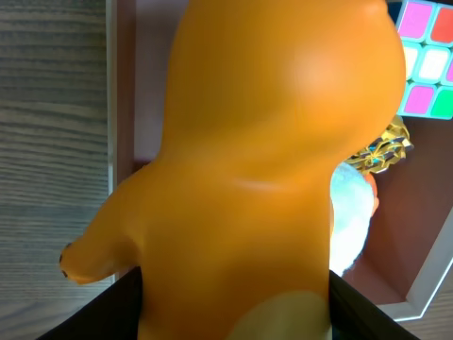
**Lateral offset direction of the colour cube relative to the TCP: left or right?**
right

**Give the straight-line distance between the orange toy at pixel (216, 218) and the tool tip.**
roughly 3.1 centimeters

**In the camera on the hand, the colour cube is how much up or down from the gripper center line?**
6.9 centimeters up

**How far does the hand need to go straight ahead to be even with the colour cube?**
roughly 9.9 centimeters

